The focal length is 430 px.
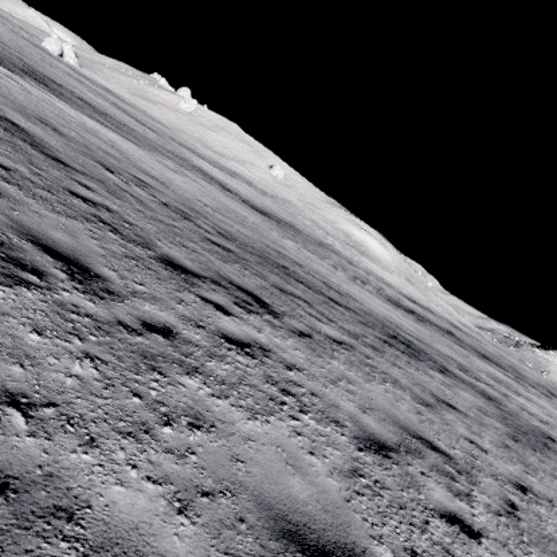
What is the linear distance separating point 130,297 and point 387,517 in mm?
3500

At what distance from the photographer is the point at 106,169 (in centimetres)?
1140

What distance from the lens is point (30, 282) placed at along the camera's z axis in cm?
392

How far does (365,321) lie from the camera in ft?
47.9

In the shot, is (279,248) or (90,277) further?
(279,248)

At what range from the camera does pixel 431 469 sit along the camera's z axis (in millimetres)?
5826

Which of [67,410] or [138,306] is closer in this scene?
[67,410]

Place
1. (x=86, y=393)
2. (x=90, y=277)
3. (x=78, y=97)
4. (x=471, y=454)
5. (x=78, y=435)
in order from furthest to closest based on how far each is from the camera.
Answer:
(x=78, y=97) > (x=471, y=454) > (x=90, y=277) > (x=86, y=393) > (x=78, y=435)

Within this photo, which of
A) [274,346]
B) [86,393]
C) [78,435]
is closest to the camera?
[78,435]

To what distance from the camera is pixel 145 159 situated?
19.6 m

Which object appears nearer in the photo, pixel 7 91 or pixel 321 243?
pixel 7 91

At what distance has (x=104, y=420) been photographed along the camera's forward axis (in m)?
2.89

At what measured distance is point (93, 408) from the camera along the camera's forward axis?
9.62 feet

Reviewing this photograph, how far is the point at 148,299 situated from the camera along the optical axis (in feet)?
17.1

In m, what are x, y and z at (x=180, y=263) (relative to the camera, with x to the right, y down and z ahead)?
(-1.72, -0.26, 7.51)

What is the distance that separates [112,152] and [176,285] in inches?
423

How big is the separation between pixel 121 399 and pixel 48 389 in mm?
539

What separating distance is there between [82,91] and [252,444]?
4292 centimetres

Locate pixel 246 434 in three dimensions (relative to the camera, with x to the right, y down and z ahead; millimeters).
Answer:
(-287, 1378, 3832)

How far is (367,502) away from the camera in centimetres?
403

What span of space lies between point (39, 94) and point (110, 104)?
3120 cm

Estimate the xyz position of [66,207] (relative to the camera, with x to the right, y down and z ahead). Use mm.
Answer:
(-3263, -1096, 6538)

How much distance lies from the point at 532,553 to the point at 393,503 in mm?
2416
